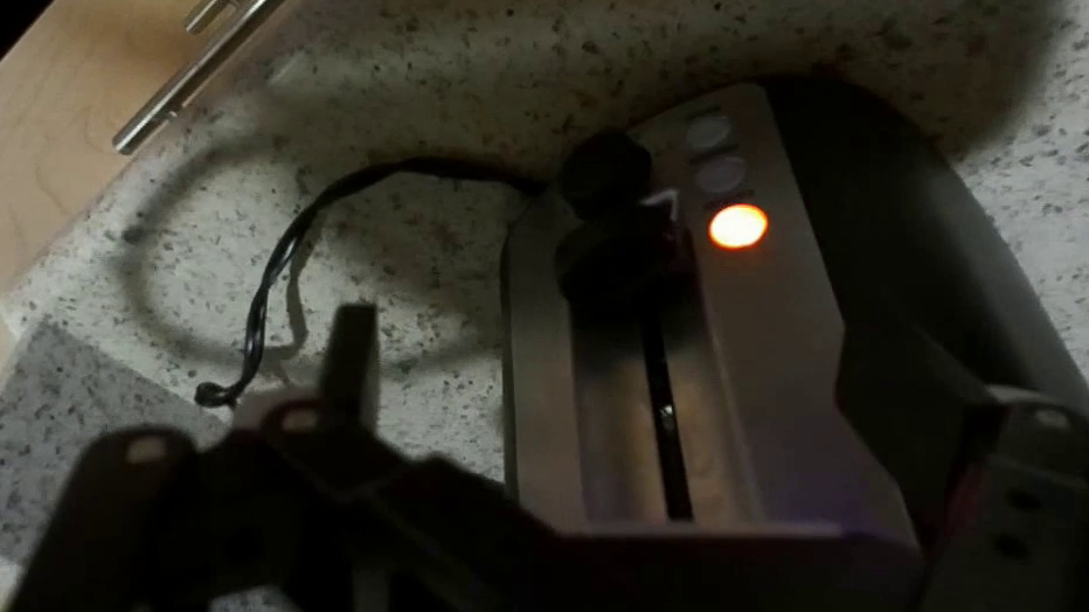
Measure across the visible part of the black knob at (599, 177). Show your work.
Real span ≈ 2.8 cm
Edges: (566, 200), (644, 148)
Span in pixels = √((644 - 566)² + (200 - 148)²) = 94 px
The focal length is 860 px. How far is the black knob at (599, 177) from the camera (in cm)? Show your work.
Distance from the camera = focal length × real span / span in pixels = 860 × 2.8 / 94 = 25.6 cm
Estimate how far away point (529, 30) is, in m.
0.279
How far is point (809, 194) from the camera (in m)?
0.223
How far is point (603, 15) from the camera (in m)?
0.274
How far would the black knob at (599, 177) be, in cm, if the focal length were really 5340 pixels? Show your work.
Distance from the camera = focal length × real span / span in pixels = 5340 × 2.8 / 94 = 159.1 cm
